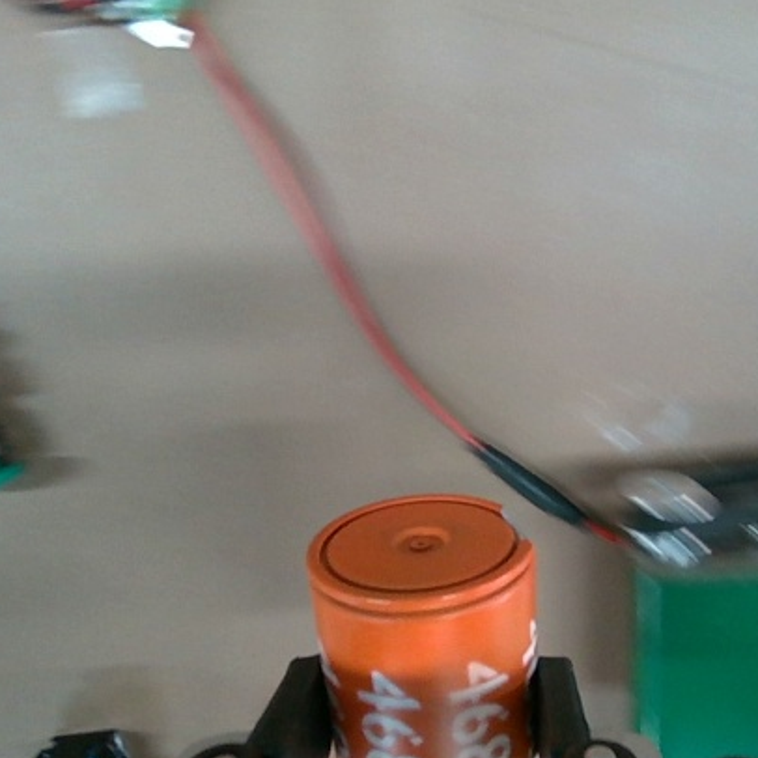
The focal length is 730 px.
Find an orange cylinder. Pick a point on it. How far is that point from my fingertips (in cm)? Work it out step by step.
Where the fingertips would meet: pixel (432, 696), depth ≈ 16.4 cm
Orange cylinder: pixel (428, 686), depth ≈ 12.9 cm
Ahead = object depth - fingertip depth = 12.9 - 16.4 = -3.5 cm
Right of the fingertips ≈ 0.1 cm
Down from the fingertips ≈ -1.5 cm
Straight-line distance = √(ahead² + right² + down²) = √((-3.5)² + 0.1² + (-1.5)²) = 3.8 cm
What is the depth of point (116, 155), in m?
0.27
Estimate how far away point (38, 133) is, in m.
0.27
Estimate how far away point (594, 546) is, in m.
0.32
